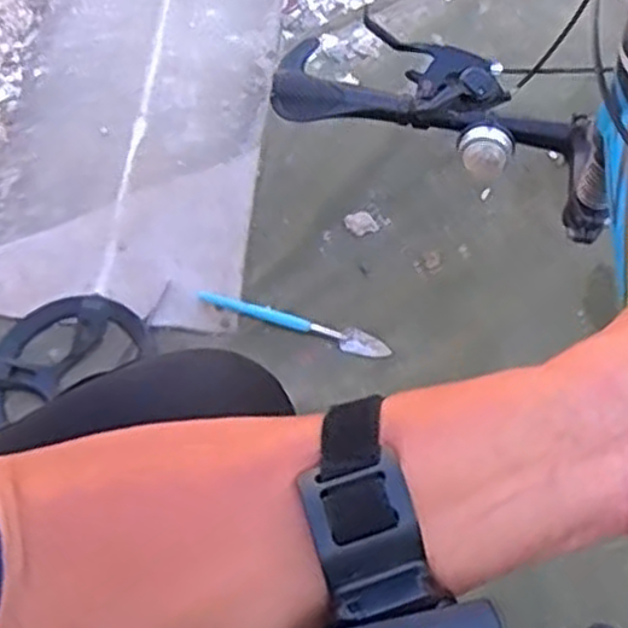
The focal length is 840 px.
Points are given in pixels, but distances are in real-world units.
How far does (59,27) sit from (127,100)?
0.493 ft

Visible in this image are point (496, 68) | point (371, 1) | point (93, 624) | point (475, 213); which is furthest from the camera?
point (371, 1)

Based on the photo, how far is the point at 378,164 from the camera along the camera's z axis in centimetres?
93.6

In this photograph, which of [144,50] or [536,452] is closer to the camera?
[536,452]

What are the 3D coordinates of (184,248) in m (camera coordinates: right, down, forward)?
(-0.138, -0.072, 0.914)

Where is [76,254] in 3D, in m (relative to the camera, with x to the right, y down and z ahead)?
(-0.255, -0.067, 0.935)

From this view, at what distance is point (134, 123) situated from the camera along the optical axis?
1001mm

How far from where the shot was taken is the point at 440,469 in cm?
30.5

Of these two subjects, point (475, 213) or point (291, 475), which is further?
point (475, 213)

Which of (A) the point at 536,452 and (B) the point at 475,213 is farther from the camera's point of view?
(B) the point at 475,213

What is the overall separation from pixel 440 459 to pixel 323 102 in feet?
1.609

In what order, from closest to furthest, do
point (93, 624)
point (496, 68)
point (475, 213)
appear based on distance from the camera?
point (93, 624) < point (496, 68) < point (475, 213)

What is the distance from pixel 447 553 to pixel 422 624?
2.8 centimetres

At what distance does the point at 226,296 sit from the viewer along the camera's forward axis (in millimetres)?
894

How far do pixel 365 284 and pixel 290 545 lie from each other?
0.611 meters

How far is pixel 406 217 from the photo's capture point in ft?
3.003

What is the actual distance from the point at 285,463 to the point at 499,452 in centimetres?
7.7

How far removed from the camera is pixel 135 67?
3.330 ft

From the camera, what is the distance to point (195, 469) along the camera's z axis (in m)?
0.308

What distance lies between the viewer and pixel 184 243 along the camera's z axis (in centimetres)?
91.4

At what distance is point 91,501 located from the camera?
29.8 centimetres

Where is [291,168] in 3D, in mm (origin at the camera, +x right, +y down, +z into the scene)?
(-25, -166, 946)

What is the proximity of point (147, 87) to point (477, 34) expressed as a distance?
40.1 centimetres
